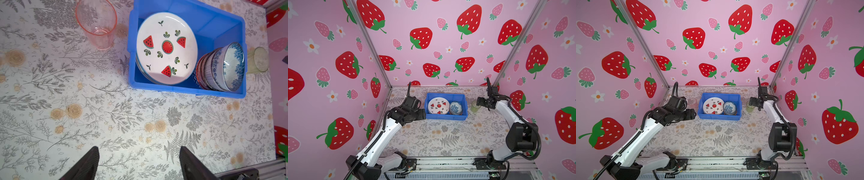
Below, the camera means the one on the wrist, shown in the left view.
The width of the watermelon plate at column 166, row 48 is 3.8 centimetres.
A straight line from the translucent pink tumbler at column 96, row 23 to the watermelon plate at column 166, row 48 would be 22.3 centimetres long.
The vector from the stacked bowls at column 206, row 71 to the blue-white bowl at column 230, row 65 has a length of 9.3 centimetres.
